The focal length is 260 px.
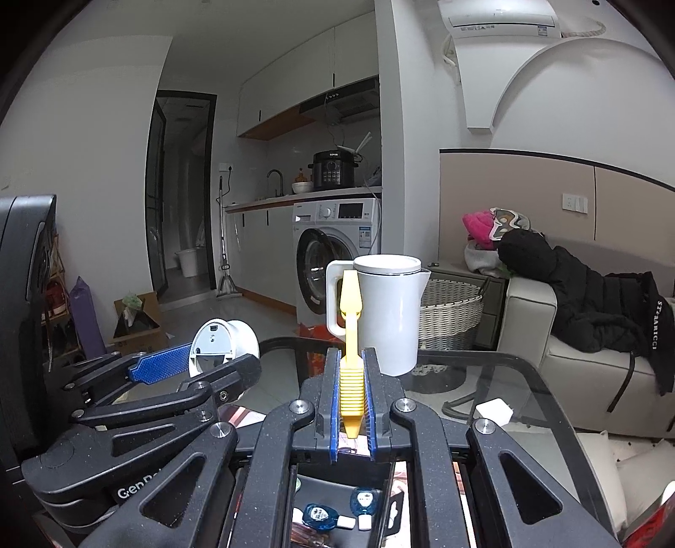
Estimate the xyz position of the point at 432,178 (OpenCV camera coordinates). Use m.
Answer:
(0.494, -0.677, 1.384)

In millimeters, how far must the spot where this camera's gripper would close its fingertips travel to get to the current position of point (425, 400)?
352

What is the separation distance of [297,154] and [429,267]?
1.757 metres

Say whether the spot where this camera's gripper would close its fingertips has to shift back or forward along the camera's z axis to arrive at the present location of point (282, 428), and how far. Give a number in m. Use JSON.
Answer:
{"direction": "back", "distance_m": 0.064}

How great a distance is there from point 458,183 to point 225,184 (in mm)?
2132

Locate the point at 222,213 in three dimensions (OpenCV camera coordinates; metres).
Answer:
(-1.268, -0.787, 2.272)

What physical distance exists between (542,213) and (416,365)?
1300mm

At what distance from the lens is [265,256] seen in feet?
6.667

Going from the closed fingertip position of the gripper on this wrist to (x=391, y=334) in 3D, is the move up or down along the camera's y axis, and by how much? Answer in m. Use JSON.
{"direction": "down", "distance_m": 0.042}

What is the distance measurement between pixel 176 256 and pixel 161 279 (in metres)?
1.253

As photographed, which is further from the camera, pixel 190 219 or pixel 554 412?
pixel 190 219

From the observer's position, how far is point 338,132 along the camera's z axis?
1.898 metres

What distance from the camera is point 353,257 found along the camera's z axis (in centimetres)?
135.3

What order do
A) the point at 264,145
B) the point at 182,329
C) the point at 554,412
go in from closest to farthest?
the point at 554,412 → the point at 182,329 → the point at 264,145

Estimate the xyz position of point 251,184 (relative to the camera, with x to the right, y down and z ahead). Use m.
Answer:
(-1.046, -1.150, 2.457)

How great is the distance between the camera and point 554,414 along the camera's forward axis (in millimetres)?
319

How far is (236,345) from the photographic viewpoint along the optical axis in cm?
14.4

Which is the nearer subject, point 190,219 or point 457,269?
point 457,269

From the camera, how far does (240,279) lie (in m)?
2.382

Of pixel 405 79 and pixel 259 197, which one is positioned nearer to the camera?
pixel 405 79

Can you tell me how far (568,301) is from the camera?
0.707 meters

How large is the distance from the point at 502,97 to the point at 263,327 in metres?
2.235

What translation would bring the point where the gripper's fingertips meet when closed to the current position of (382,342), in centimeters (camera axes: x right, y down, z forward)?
(6.1, 6.0, 35.7)

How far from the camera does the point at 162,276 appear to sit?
232.6 cm

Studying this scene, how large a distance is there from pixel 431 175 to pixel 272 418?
5.136 feet

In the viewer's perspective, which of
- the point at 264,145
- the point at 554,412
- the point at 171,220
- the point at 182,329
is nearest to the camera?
the point at 554,412

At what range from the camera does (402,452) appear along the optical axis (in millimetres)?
63
